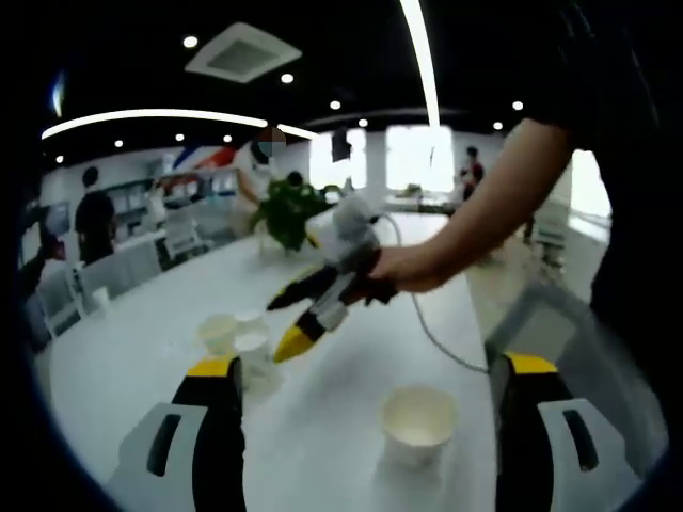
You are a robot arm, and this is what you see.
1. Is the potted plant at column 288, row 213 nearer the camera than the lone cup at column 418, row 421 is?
no
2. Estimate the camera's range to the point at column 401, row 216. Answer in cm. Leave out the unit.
185.3
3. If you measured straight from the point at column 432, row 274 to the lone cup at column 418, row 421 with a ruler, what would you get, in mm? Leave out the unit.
161
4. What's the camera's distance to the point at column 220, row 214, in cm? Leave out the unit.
256.4
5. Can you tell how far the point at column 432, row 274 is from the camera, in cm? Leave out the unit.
25.5
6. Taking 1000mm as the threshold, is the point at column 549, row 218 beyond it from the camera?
yes
